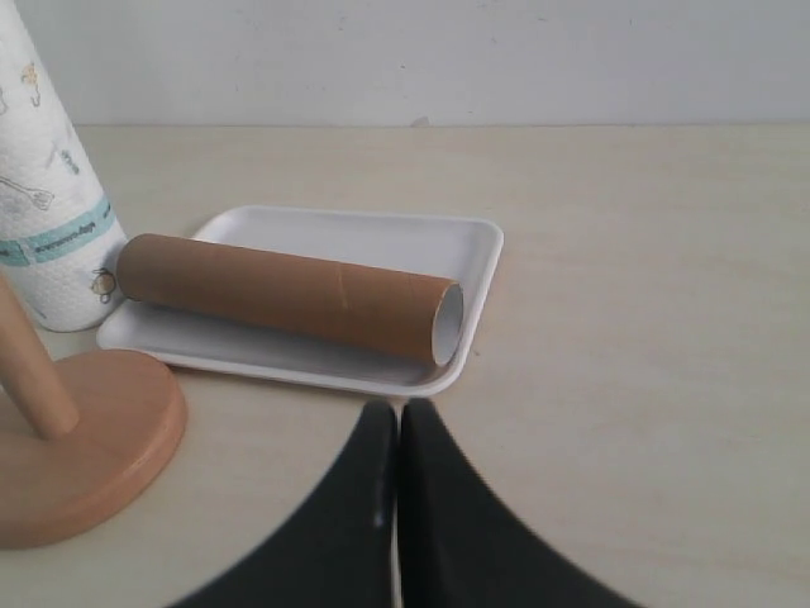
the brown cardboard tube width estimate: 0.05 m
